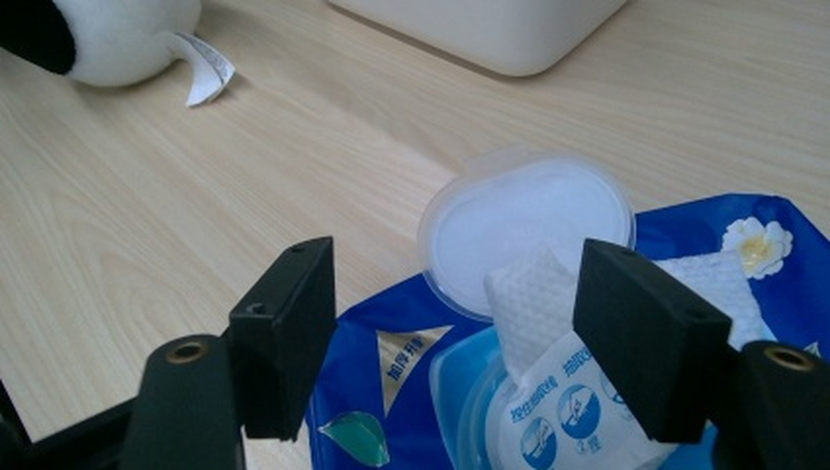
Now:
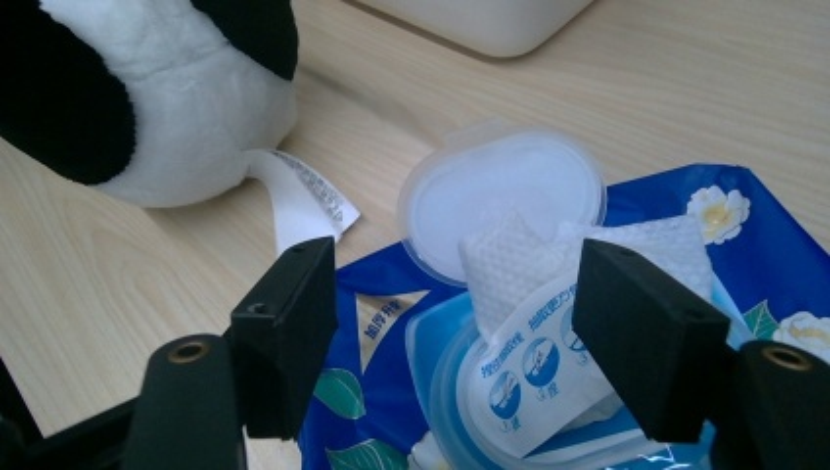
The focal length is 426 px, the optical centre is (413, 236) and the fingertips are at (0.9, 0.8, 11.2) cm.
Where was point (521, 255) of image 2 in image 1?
[553, 294]
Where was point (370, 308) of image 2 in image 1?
[393, 347]
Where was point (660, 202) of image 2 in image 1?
[695, 235]
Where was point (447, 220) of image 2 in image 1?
[470, 250]
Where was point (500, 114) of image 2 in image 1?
[519, 137]
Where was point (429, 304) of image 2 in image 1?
[453, 340]
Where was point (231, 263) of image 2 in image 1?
[240, 287]
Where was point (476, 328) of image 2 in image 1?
[504, 367]
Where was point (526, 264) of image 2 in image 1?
[558, 303]
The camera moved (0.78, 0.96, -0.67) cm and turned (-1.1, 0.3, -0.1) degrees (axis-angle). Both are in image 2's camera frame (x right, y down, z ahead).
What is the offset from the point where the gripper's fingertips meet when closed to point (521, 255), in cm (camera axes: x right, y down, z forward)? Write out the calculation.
Match in image 1: (553, 294)
Lens distortion: small
Without the rotation = (553, 294) rotated by (1.1, -0.3, 0.1) degrees = (550, 286)
Parallax in y = 286 − 255 = 31 px
Pixels from centre = 286 − 236 = 50 px
Depth = (focal length × move down − pixels from centre × move ahead) ÷ parallax = (426 × 0.96 − 50 × (-0.67)) ÷ 31 = (408.96 − (-33.5)) ÷ 31 = 442.46 ÷ 31 = 14.3 cm
Right of the camera = (x − centre x) × depth ÷ focal length = (521 − 413) × 14.3 ÷ 426 = 3.6 cm
Down from the camera = (y − centre y) × depth ÷ focal length = (255 − 236) × 14.3 ÷ 426 = 0.6 cm
Offset = (right, down, depth) − fingertips = (3.6, 0.6, 14.3) − (0.9, 0.8, 11.2) = (2.7, -0.2, 3.1) cm
Is that point where the fingertips would close? no
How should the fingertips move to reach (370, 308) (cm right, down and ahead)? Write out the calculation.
Match in image 1: (393, 347)
Lens distortion: small
Without the rotation = (393, 347) rotated by (1.1, -0.3, 0.1) degrees = (391, 338)
Parallax in y = 338 − 308 = 30 px
Pixels from centre = 338 − 236 = 102 px
Depth = (focal length × move down − pixels from centre × move ahead) ÷ parallax = (426 × 0.96 − 102 × (-0.67)) ÷ 30 = (408.96 − (-68.34)) ÷ 30 = 477.3 ÷ 30 = 15.9 cm
Right of the camera = (x − centre x) × depth ÷ focal length = (370 − 413) × 15.9 ÷ 426 = -1.6 cm
Down from the camera = (y − centre y) × depth ÷ focal length = (308 − 236) × 15.9 ÷ 426 = 2.7 cm
Offset = (right, down, depth) − fingertips = (-1.6, 2.7, 15.9) − (0.9, 0.8, 11.2) = (-2.5, 1.9, 4.7) cm
Is that point where the fingertips would close? no
